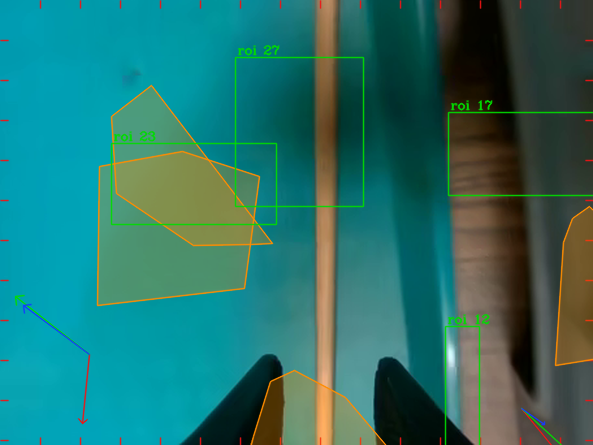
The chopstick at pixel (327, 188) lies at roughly 5.4 inches from the camera.
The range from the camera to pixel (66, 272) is 6.8 inches.
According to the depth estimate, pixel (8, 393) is 7.9 inches from the camera.
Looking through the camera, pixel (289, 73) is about 5.1 inches away.
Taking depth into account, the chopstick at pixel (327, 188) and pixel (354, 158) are 0.5 inches apart.
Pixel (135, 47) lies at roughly 5.4 inches from the camera.
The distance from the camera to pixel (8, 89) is 6.0 inches.
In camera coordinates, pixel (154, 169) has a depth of 5.9 inches.
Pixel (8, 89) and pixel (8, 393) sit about 5.4 inches from each other.
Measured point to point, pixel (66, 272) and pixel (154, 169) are 2.4 inches apart.
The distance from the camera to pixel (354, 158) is 5.2 inches.
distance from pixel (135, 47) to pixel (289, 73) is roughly 2.0 inches
